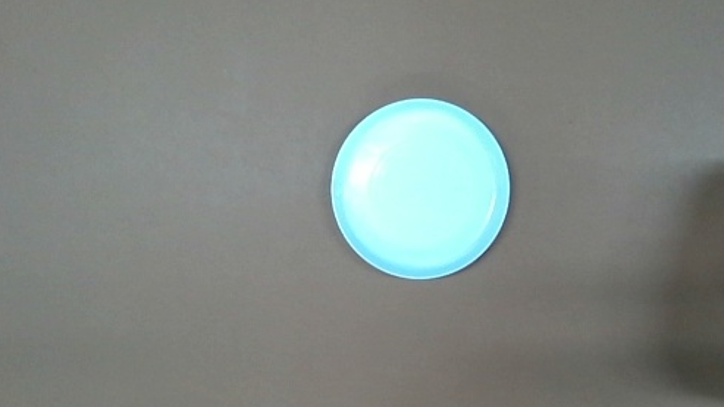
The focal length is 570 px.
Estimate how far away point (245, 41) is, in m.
0.599
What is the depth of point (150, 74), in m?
0.608
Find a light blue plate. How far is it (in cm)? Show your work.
Position in the image: (420, 185)
Edge pixels: (420, 99), (420, 278)
Span in the image = 278 - 99 = 179 px
Physical span ≈ 18.6 cm
Depth = focal length * physical span / span in the image = 570 * 18.6 / 179 = 59.2 cm
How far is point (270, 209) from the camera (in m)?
0.620
